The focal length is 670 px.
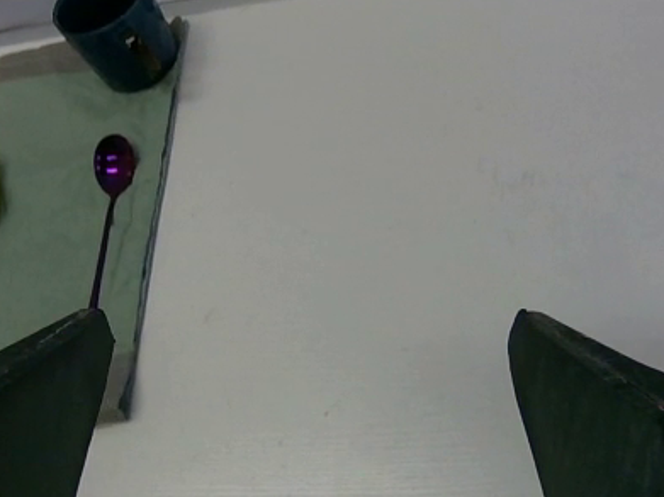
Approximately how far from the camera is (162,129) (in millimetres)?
592

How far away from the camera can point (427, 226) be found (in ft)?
1.615

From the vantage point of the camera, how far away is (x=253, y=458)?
439 millimetres

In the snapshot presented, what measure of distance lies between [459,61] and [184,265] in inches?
11.11

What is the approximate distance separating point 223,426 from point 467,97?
0.316 m

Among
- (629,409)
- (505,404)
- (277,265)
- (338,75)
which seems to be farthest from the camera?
(338,75)

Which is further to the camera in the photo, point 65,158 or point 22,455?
point 65,158

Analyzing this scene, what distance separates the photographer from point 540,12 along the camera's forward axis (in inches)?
22.31

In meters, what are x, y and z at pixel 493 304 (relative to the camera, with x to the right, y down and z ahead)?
(0.107, 0.037, 0.453)

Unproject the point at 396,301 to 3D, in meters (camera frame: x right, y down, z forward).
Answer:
(0.045, 0.036, 0.470)

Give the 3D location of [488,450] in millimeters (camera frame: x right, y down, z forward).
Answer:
(94, 122, 410)

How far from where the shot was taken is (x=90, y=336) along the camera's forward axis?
137mm

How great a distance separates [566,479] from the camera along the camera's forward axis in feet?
0.387

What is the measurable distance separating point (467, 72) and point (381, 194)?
0.438 ft

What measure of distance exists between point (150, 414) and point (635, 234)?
1.165 ft

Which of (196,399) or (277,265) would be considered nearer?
(196,399)

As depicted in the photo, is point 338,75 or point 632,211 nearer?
point 632,211

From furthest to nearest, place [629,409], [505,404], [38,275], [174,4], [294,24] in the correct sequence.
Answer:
[174,4]
[294,24]
[38,275]
[505,404]
[629,409]

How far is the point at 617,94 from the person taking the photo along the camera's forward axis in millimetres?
510

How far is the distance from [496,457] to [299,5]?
448 mm

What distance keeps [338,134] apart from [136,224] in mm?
183

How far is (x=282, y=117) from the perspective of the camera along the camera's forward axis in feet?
1.886

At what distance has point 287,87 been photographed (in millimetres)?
590
